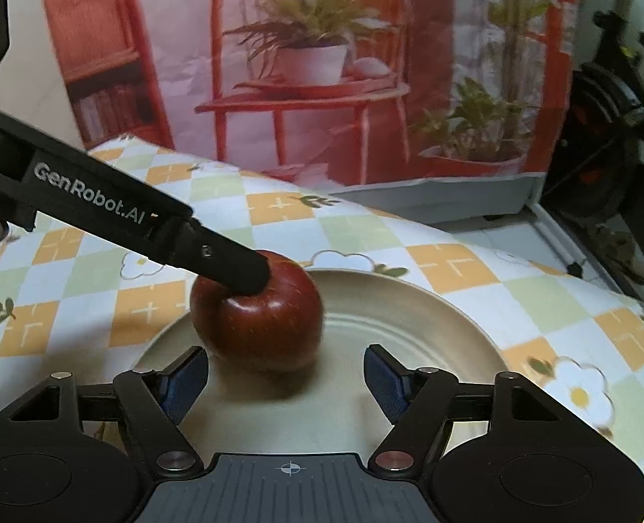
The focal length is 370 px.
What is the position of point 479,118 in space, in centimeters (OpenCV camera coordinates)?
(40.0, -35.3, 81.9)

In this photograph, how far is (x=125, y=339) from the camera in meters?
0.214

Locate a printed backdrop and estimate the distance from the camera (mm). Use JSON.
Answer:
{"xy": [313, 66], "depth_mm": 681}

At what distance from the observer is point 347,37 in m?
0.652

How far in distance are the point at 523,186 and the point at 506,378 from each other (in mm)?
1106

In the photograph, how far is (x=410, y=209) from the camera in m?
0.981

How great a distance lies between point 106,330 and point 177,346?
7.3cm

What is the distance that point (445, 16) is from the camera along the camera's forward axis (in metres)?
0.645

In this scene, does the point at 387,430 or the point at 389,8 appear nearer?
the point at 387,430

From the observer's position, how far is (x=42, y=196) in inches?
2.89

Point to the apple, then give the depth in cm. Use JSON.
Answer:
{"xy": [273, 330], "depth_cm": 15.2}

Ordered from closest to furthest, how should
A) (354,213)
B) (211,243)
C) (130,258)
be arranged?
(211,243)
(130,258)
(354,213)

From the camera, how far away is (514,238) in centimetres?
104.1

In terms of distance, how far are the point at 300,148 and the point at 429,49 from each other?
0.373 meters

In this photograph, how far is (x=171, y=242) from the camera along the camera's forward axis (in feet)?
0.337

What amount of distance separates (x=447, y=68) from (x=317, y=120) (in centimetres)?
32.8

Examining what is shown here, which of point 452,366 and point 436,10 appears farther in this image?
point 436,10

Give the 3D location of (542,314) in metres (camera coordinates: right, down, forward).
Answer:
(0.153, 0.035, 0.222)

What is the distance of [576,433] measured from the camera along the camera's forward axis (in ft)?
0.185
